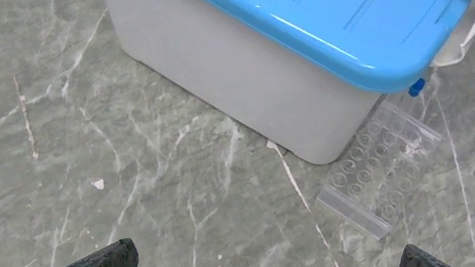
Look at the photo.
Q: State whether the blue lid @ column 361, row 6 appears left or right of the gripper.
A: Right.
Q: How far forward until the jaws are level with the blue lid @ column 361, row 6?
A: About 0.232 m, forward only.
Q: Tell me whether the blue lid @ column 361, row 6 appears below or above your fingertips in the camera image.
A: The blue lid @ column 361, row 6 appears above the fingertips in the camera image.
